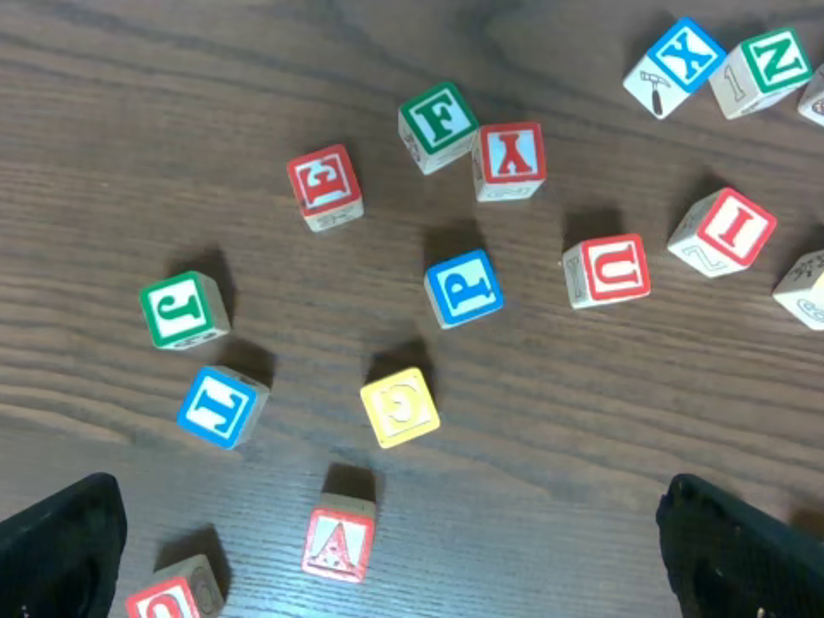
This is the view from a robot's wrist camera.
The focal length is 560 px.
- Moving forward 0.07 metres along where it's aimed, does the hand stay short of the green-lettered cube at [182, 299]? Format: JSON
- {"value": true}
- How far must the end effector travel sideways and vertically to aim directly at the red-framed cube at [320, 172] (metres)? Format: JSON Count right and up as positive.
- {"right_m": -0.03, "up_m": 0.01}
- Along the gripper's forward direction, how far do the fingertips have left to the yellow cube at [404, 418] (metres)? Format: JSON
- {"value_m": 0.14}
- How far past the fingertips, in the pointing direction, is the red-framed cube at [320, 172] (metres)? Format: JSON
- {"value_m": 0.20}
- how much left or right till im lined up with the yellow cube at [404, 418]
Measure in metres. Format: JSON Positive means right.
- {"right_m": 0.01}
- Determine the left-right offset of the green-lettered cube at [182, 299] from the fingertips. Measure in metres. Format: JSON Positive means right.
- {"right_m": -0.10}
